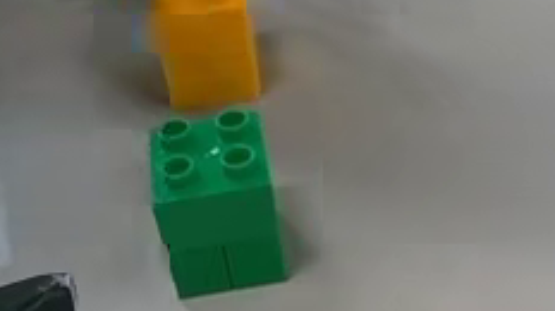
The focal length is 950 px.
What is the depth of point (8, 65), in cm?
35.3
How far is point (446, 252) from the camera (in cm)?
26.2
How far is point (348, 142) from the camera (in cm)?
30.1
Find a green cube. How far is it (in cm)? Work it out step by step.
Position in the image: (214, 192)
Endpoints: (200, 121), (221, 244)
Size in the image = √((221 − 200)² + (244 − 121)²) = 125 px
Physical size ≈ 3.4 cm
Depth = focal length × physical size / size in the image = 950 × 3.4 / 125 = 25.8 cm
